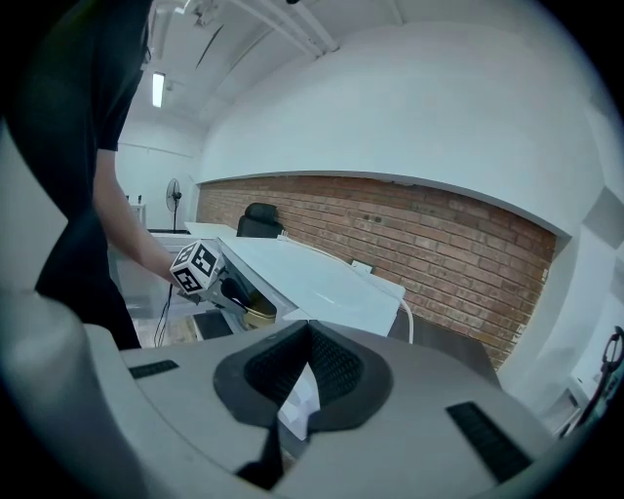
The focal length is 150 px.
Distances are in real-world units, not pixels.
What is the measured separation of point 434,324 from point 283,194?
4.572 ft

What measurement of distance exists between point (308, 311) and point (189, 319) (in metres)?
1.466

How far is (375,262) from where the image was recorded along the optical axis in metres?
0.785

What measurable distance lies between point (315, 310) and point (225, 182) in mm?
2598

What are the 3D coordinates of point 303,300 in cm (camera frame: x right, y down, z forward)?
(-1.2, 7.4, 20.4)

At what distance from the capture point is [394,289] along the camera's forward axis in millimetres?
323

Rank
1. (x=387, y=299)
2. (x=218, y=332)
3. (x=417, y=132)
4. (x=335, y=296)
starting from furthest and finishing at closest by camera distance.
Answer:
1. (x=417, y=132)
2. (x=218, y=332)
3. (x=387, y=299)
4. (x=335, y=296)

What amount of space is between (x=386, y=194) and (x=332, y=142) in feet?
1.471

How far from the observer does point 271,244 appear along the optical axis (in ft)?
1.476

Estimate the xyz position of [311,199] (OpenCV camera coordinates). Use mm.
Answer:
(-2, -361, 1041)

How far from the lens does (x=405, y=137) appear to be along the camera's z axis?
534 mm

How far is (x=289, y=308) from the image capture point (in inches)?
7.69

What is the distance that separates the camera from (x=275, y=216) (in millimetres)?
1250

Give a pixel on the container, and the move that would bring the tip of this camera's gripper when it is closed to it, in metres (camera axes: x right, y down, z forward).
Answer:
(257, 312), offset (-0.129, 0.108, 0.236)

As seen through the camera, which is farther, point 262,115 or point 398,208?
point 262,115

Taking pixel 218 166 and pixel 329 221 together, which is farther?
pixel 218 166

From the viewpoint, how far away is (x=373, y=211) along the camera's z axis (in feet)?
2.558

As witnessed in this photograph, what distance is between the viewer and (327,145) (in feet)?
2.629
